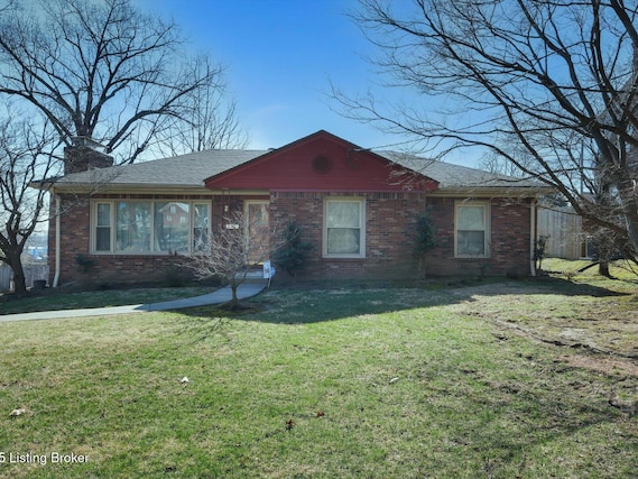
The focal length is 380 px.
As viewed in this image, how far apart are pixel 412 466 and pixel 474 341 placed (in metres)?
2.86

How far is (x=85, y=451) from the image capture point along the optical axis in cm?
285

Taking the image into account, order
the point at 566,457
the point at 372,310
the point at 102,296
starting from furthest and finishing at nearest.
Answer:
1. the point at 102,296
2. the point at 372,310
3. the point at 566,457

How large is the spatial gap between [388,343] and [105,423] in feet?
10.7

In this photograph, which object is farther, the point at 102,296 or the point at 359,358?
the point at 102,296

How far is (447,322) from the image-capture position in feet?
20.2

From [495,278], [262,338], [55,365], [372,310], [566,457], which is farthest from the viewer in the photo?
[495,278]

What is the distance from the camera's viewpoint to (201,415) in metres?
3.28

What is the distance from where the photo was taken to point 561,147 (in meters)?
7.32

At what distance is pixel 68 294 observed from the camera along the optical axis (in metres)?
10.1

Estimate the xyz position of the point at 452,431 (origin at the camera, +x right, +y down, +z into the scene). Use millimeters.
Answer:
(1046, 1500, 2989)

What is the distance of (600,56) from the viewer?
549 cm

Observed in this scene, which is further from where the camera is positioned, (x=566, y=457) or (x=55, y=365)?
(x=55, y=365)

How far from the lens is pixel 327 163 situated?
11388 mm

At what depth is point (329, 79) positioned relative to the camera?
6631mm

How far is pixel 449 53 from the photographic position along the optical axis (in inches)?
232

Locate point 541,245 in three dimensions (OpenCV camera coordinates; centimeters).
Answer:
(724, 18, 1241)

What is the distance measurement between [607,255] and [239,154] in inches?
503

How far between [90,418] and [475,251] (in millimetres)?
11618

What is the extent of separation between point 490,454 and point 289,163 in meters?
9.72

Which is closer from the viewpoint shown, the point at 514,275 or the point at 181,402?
the point at 181,402

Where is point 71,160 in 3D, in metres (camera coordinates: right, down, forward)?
(-7.93, -2.51, 12.38)

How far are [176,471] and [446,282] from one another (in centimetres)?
958
